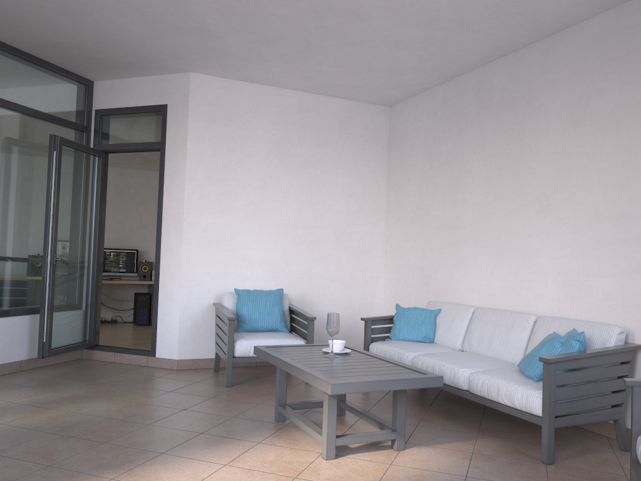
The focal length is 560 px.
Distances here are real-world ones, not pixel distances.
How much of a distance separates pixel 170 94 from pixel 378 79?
6.77 feet

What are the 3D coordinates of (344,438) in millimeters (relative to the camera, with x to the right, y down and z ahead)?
(135, 1111, 3112)

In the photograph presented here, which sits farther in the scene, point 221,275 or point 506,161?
point 221,275

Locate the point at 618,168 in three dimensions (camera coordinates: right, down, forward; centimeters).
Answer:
(199, -48, 371)

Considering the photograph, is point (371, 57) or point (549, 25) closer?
point (549, 25)

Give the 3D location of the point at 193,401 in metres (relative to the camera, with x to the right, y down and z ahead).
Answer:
(-0.97, 1.22, 4.22)

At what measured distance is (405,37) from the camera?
174 inches

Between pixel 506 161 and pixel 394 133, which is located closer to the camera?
pixel 506 161

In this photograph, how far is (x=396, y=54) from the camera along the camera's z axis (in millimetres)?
4782

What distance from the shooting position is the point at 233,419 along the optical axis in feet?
12.4

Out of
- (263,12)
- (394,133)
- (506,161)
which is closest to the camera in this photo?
(263,12)

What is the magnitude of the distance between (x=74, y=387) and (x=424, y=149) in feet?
12.9

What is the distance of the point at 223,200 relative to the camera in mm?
5562

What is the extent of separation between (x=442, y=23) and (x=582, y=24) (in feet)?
3.28

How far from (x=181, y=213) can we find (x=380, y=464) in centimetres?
327

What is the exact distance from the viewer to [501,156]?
4.71 meters

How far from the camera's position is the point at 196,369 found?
5.39 metres

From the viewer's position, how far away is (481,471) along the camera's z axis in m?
2.98

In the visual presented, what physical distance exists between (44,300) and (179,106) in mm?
2207

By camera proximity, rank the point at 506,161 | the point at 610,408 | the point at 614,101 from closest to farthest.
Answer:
1. the point at 610,408
2. the point at 614,101
3. the point at 506,161

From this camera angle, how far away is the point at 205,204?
549 centimetres

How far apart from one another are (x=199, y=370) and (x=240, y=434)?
201 centimetres

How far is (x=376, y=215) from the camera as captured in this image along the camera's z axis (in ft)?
20.7
